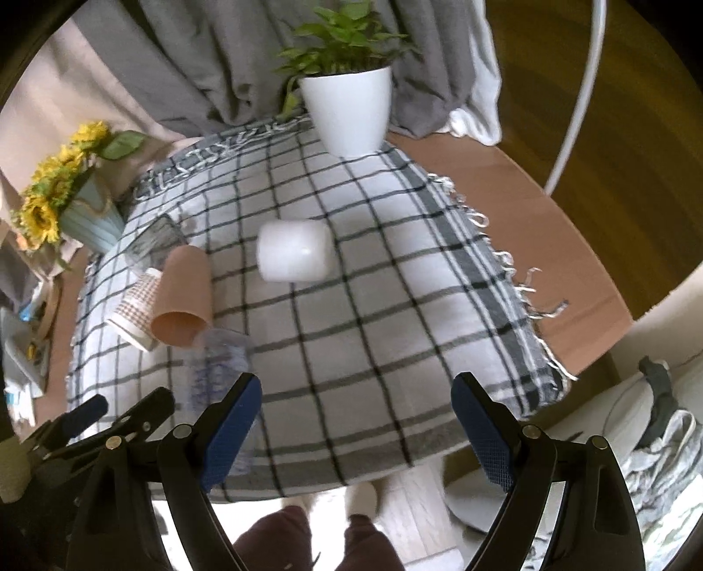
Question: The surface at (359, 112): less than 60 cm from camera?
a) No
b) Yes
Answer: b)

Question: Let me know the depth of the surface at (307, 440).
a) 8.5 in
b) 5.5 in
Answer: a)

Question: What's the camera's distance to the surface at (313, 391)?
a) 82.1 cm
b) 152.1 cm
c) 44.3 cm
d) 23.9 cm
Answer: d)

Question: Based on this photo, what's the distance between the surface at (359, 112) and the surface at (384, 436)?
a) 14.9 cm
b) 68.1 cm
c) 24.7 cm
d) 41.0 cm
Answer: d)

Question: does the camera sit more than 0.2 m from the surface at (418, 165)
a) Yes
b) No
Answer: a)

